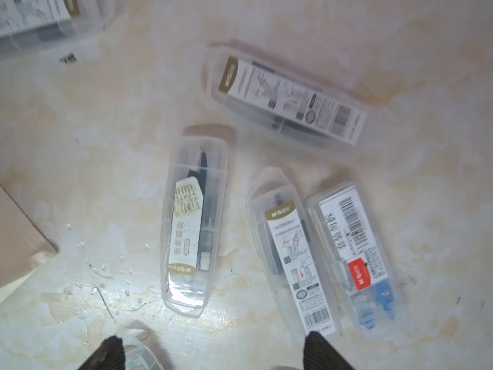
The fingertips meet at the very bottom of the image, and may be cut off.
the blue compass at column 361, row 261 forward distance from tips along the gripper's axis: 0.104 m
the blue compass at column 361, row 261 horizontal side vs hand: Right
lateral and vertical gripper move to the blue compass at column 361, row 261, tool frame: 0.121 m right, 0.037 m down
